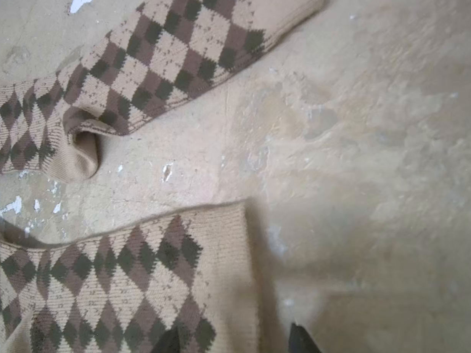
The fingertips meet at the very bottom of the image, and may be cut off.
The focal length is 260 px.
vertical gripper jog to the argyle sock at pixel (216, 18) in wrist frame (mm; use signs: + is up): +107
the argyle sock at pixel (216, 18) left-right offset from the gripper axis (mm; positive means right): -10
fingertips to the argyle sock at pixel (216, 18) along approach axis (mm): 105
